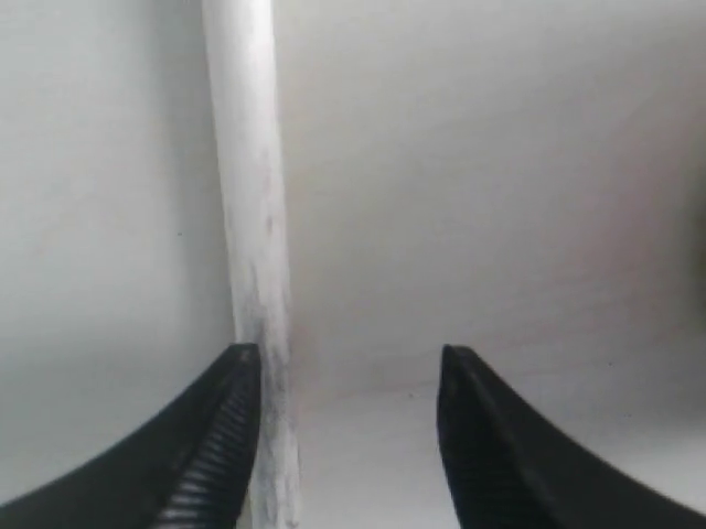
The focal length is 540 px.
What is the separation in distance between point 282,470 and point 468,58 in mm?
120

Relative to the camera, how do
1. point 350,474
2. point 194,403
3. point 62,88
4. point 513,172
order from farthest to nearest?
point 350,474
point 513,172
point 62,88
point 194,403

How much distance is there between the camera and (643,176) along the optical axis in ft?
0.489

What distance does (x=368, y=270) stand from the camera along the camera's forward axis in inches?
5.79

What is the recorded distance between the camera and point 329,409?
159 millimetres

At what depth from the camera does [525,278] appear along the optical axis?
0.505 ft

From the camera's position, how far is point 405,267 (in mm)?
148

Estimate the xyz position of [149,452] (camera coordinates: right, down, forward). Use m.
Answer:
(-0.027, 0.029, 0.074)

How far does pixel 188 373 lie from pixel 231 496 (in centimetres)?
5.9

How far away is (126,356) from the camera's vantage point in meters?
0.146

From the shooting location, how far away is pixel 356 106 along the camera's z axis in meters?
0.133

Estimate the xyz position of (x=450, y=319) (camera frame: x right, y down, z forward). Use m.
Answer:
(0.028, 0.023, 0.155)

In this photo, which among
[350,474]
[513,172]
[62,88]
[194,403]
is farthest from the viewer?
[350,474]

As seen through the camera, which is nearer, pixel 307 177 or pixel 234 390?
pixel 234 390

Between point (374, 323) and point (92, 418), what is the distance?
81 mm

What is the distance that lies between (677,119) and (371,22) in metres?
0.086

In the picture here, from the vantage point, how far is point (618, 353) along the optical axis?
166 mm

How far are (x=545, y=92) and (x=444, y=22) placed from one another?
32 mm

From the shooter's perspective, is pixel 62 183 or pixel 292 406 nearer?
pixel 62 183

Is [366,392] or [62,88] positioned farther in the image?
[366,392]

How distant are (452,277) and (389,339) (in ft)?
0.083

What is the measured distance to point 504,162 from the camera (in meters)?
0.143

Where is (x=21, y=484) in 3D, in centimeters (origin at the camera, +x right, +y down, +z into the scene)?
(-9.2, 6.8, 15.3)
